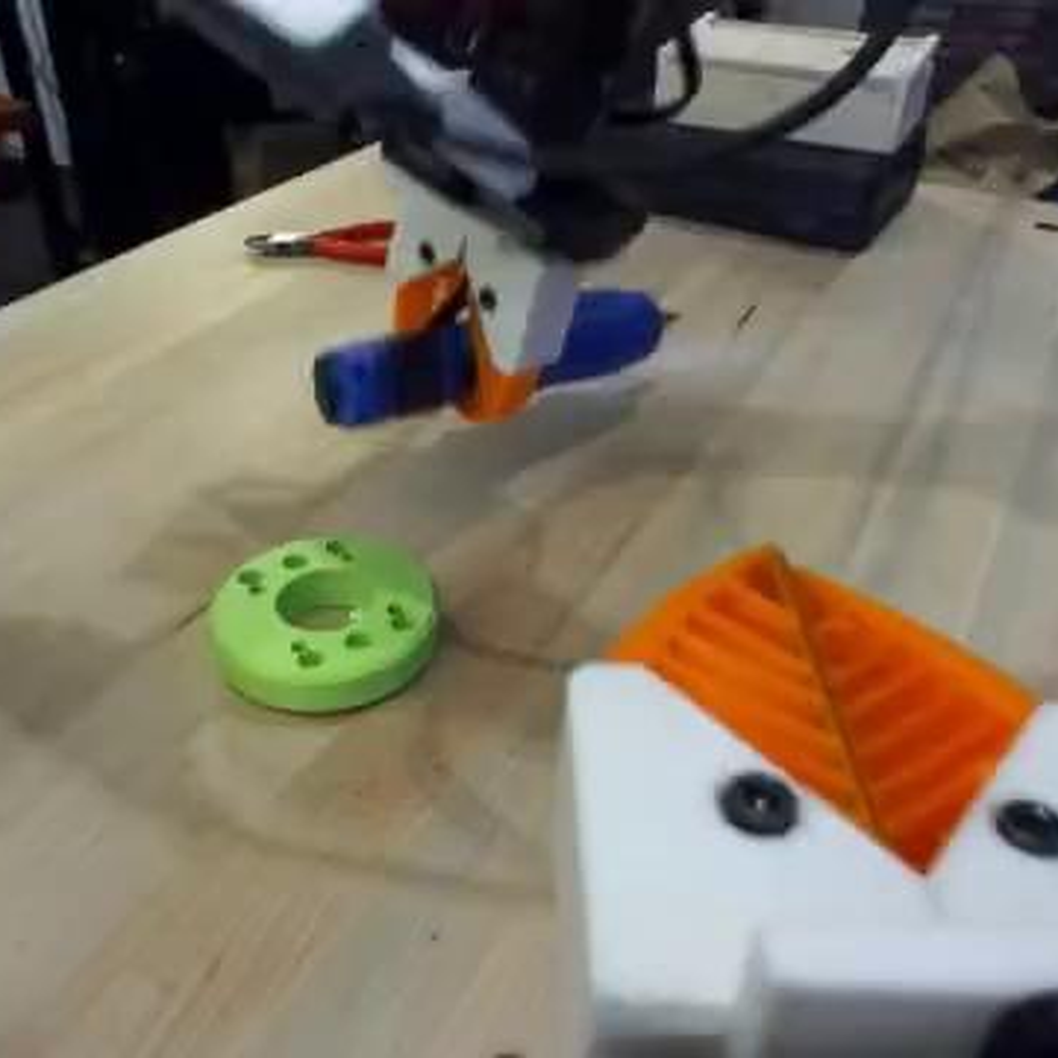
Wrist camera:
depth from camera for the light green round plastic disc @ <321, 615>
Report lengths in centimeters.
43.6 cm
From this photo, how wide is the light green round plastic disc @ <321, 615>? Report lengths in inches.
3.3 in
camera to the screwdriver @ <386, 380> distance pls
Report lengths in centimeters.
46.2 cm
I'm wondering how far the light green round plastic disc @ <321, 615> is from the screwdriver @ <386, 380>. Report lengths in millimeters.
105 mm
